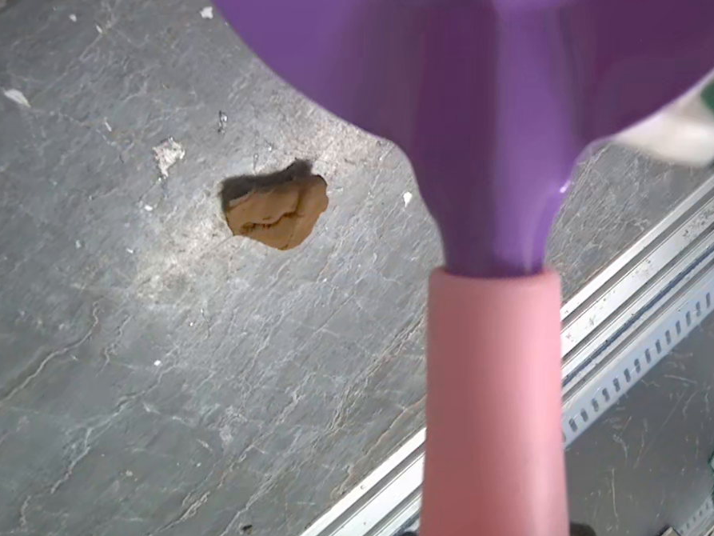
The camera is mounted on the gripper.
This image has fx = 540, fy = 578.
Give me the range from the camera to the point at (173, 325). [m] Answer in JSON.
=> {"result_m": 0.226}
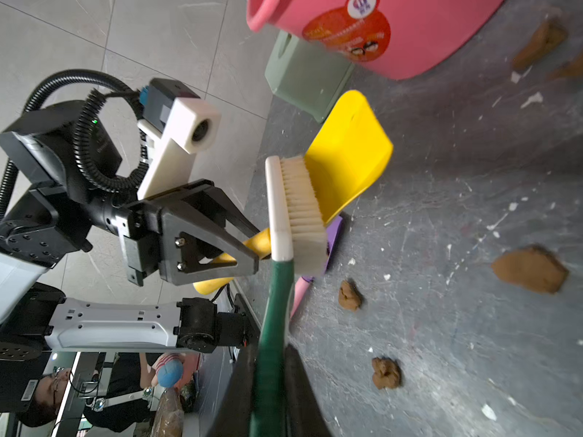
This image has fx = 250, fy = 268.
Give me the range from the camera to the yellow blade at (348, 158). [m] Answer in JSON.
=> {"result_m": 0.153}
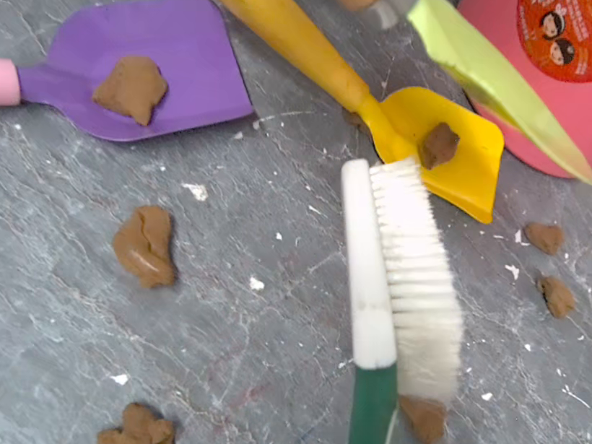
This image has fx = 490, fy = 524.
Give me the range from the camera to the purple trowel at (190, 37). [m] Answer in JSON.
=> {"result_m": 0.271}
